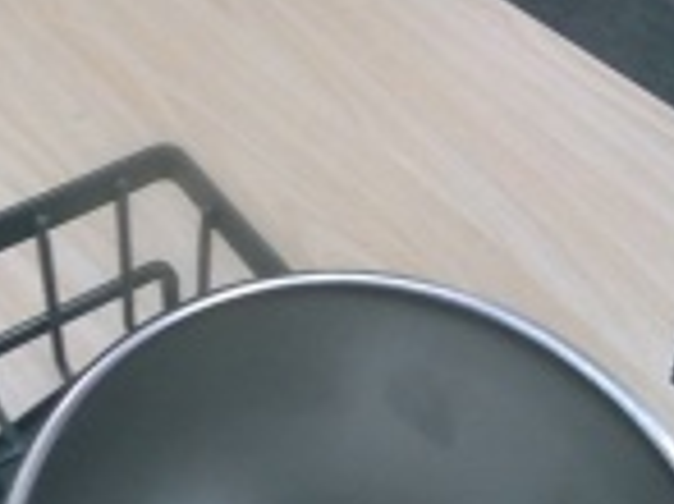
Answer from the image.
(1) Depth to the shiny steel cup at [378, 501], please.
Solution: Around 169 millimetres
(2) Tell me which of the surface at [469, 25] and the surface at [639, 465] is more distant from the lens.
Solution: The surface at [469, 25]
(3) If I'm looking through this camera, how far away is the surface at [199, 487]?
Solution: Around 158 millimetres
(4) What's the straight distance from the surface at [580, 2] over to the shiny steel cup at [378, 501]?
Solution: Around 1622 millimetres
(5) Could you check which is nearer to the camera, the surface at [144, 208] or the surface at [644, 11]?
Solution: The surface at [144, 208]
(6) Has the surface at [433, 387] got more than 100 millimetres of space between it and the camera?
Solution: Yes
(7) i need the depth for the surface at [580, 2]
Solution: Around 1674 millimetres
(8) What's the 3D distance the surface at [144, 208] to the surface at [469, 25]?
Solution: Around 185 millimetres
